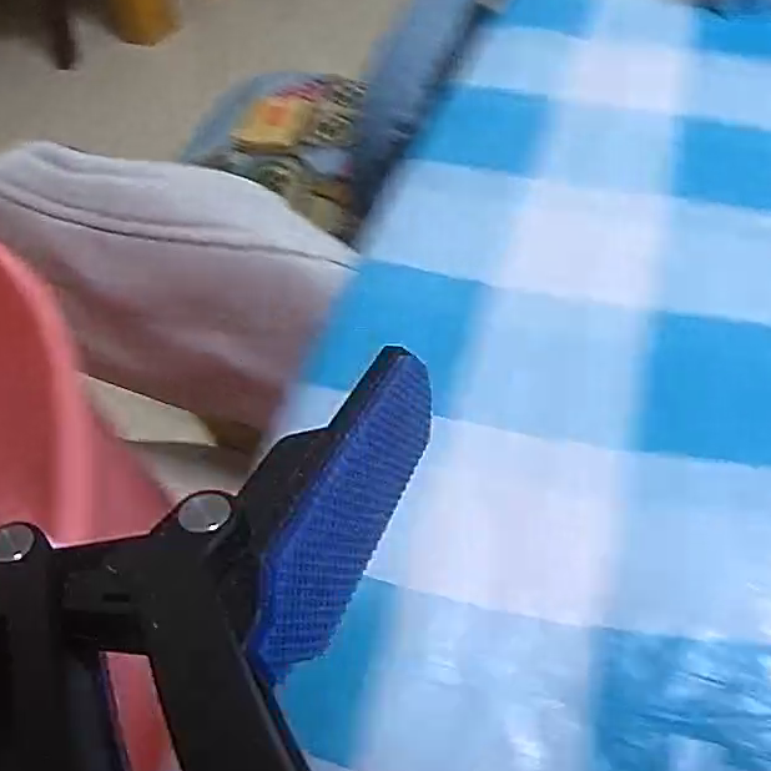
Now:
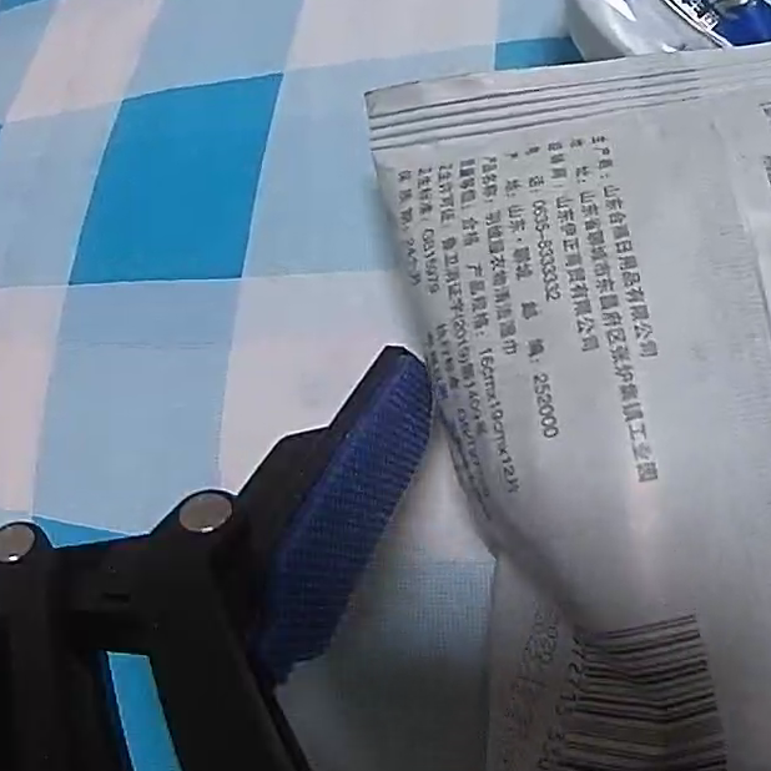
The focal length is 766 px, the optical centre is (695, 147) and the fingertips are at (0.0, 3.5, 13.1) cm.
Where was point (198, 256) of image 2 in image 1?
[764, 455]
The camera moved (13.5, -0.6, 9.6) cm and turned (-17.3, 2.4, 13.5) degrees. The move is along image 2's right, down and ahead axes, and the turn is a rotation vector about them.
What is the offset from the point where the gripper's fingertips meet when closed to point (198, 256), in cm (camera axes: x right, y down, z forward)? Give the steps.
Match in image 1: (764, 455)
Lens distortion: too large to triangulate
Depth ~ 14.3 cm
Right of the camera ~ -11.0 cm
Down from the camera ~ 2.4 cm
Offset = (right, down, depth) - fingertips = (-11.0, 2.4, 14.3) - (0.0, 3.5, 13.1) = (-11.0, -1.1, 1.2) cm
Between the fingers? no
